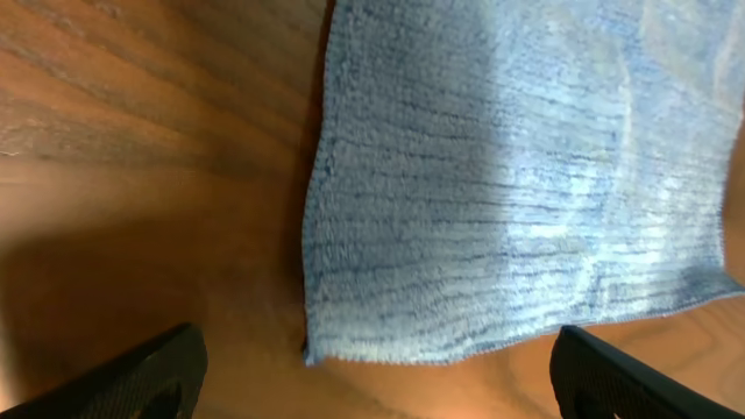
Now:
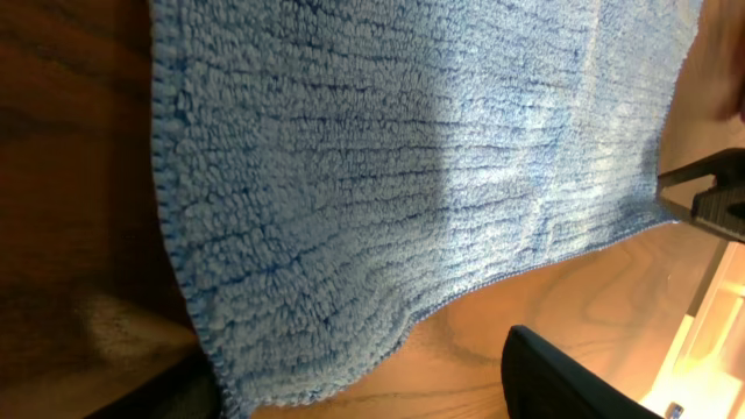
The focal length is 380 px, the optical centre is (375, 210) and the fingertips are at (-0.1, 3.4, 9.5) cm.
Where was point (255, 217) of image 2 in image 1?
[352, 236]
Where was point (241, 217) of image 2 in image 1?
[345, 234]
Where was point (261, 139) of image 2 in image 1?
[369, 189]
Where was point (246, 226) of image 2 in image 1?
[347, 240]
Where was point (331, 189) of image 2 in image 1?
[418, 226]
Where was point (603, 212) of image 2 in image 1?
[664, 280]
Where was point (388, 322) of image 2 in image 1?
[439, 342]
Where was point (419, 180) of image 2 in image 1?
[482, 228]
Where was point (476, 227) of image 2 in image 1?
[533, 273]
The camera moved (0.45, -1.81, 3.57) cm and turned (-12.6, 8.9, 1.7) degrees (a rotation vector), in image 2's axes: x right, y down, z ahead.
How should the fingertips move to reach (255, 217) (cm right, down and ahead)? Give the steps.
In image 1: (352, 236)
Lens distortion: small
Without the rotation = (352, 236) rotated by (12.6, -8.9, -1.7) degrees = (291, 153)
Shift in y = 153 - 217 = -64 px
Pixels from centre = 153 - 210 = -57 px
Depth = (focal length * move down - pixels from centre * move ahead) / shift = (380 * (-1.81) - (-57) * 3.57) / (-64) = (-687.8 - (-203.49)) / (-64) = -484.31 / (-64) = 7.6 cm
Right of the camera = (x - centre x) * depth / focal length = (255 - 375) * 7.6 / 380 = -2.4 cm
Down from the camera = (y - centre y) * depth / focal length = (217 - 210) * 7.6 / 380 = 0.1 cm
Offset = (right, down, depth) - fingertips = (-2.4, 0.1, 7.6) - (-0.1, 3.4, 9.5) = (-2.3, -3.3, -1.9) cm
Between the fingers? no
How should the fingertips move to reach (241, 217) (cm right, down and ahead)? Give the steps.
In image 1: (345, 234)
Lens distortion: small
Without the rotation = (345, 234) rotated by (12.6, -8.9, -1.7) degrees = (283, 151)
Shift in y = 151 - 217 = -66 px
Pixels from centre = 151 - 210 = -59 px
Depth = (focal length * move down - pixels from centre * move ahead) / shift = (380 * (-1.81) - (-59) * 3.57) / (-66) = (-687.8 - (-210.63)) / (-66) = -477.17 / (-66) = 7.2 cm
Right of the camera = (x - centre x) * depth / focal length = (241 - 375) * 7.2 / 380 = -2.5 cm
Down from the camera = (y - centre y) * depth / focal length = (217 - 210) * 7.2 / 380 = 0.1 cm
Offset = (right, down, depth) - fingertips = (-2.5, 0.1, 7.2) - (-0.1, 3.4, 9.5) = (-2.4, -3.3, -2.3) cm
Between the fingers? no
